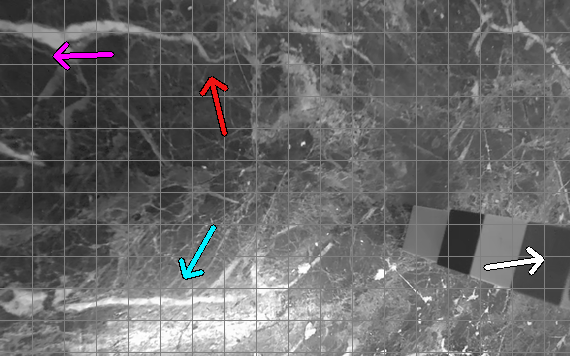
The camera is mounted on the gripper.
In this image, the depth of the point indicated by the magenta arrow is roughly 4.8 inches.
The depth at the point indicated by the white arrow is 5.6 inches.
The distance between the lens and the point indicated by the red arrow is 6.0 inches.
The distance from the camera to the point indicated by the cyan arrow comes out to 5.9 inches.
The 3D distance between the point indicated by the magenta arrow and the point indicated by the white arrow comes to 8.8 inches.
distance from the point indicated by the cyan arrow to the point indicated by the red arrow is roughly 3.7 inches
